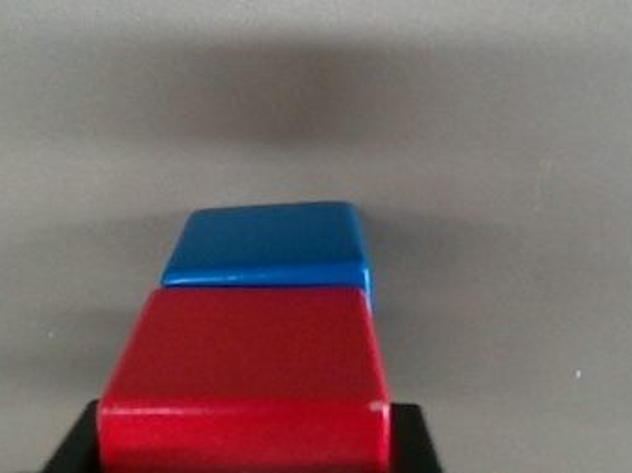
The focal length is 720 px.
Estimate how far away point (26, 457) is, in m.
0.235
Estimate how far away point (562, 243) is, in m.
0.217
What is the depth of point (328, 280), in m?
0.170
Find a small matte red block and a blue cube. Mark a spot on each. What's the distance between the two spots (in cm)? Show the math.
Small matte red block: at (242, 424), depth: about 12.2 cm
Blue cube: at (268, 245), depth: about 18.4 cm
Difference across the image: about 2.5 cm
Depth difference = 18.4 - 12.2 = 6.2 cm
Distance = sqrt(difference across the image^2 + depth difference^2) = sqrt(2.5^2 + 6.2^2) = 6.7 cm
